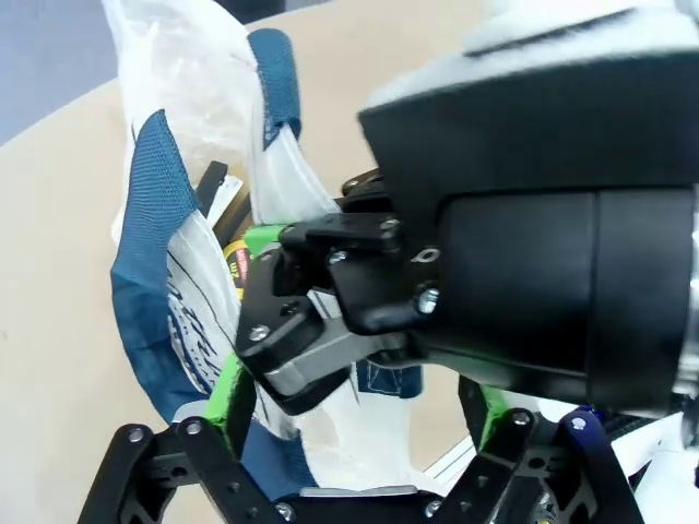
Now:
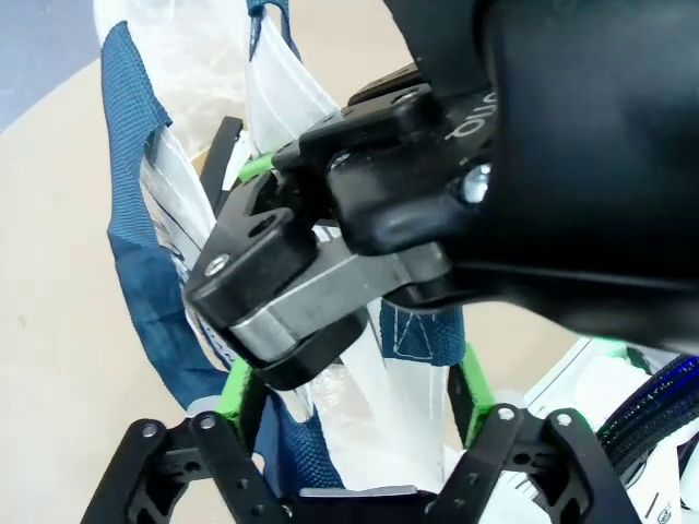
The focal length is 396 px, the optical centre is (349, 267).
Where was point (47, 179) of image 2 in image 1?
[37, 202]
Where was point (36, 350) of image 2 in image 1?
[16, 365]
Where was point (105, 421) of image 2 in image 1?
[79, 437]
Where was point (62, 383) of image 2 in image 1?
[40, 398]
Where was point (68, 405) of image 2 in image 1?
[44, 419]
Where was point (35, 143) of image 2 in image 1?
[28, 165]
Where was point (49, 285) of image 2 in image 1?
[33, 304]
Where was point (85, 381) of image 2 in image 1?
[63, 398]
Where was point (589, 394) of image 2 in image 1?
hidden
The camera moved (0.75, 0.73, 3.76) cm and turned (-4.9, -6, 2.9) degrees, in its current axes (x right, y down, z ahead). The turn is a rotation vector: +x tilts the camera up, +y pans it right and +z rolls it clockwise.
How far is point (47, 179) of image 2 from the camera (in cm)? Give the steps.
Same point in image 1: (37, 202)
Lens distortion: too large to triangulate
Depth ≈ 31.1 cm
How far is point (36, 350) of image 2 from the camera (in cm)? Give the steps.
Same point in image 1: (16, 365)
Lens distortion: too large to triangulate
Depth ≈ 31.1 cm
